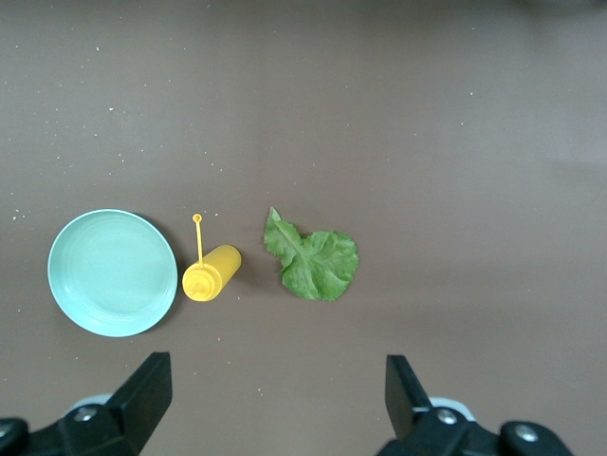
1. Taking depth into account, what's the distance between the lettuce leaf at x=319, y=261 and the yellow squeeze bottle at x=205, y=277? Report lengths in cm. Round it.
20 cm
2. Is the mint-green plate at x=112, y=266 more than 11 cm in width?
yes
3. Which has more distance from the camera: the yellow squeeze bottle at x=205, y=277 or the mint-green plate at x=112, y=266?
the mint-green plate
